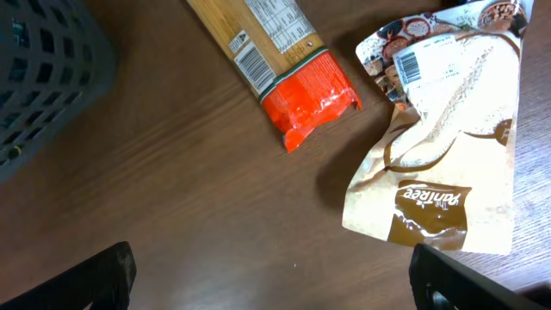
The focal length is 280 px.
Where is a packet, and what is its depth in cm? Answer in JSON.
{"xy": [264, 34], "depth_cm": 26.2}
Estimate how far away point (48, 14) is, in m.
0.247
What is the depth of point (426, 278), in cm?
8.5
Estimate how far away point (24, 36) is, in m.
0.219
